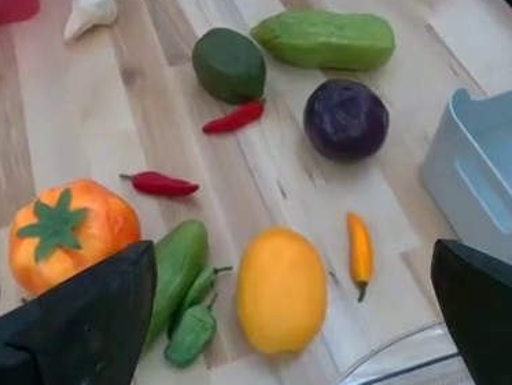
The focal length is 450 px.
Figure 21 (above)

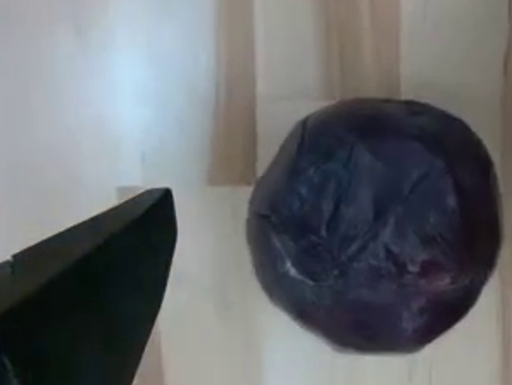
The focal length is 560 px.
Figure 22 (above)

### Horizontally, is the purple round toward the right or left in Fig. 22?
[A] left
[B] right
[B]

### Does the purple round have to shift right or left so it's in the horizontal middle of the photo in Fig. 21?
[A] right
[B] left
[B]

